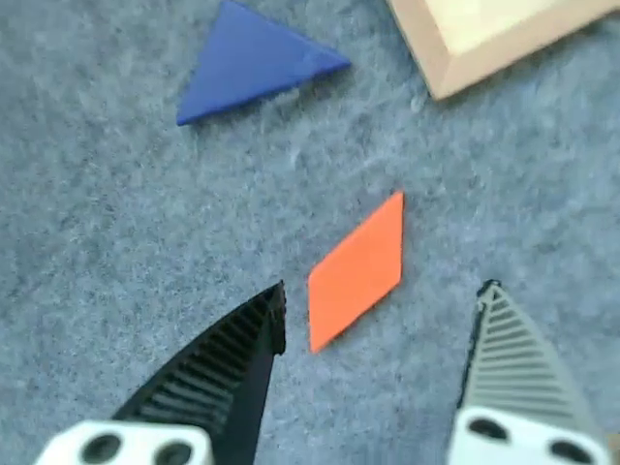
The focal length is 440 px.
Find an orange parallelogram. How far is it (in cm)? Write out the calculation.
Pixel: (356, 270)
Endpoints: (335, 248), (381, 297)
Size in the image = √((381 − 335)² + (297 − 248)²) = 67 px
Actual size ≈ 2.6 cm
Depth = focal length × actual size ÷ size in the image = 440 × 2.6 ÷ 67 = 17.1 cm
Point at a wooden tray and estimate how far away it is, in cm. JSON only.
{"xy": [466, 59], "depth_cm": 13.9}
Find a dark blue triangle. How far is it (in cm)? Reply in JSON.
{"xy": [254, 65], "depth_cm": 14.8}
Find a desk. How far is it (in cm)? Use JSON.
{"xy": [115, 242], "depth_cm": 18.6}
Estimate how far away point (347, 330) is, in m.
0.183
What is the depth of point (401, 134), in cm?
15.6
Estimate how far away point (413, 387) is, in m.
0.187
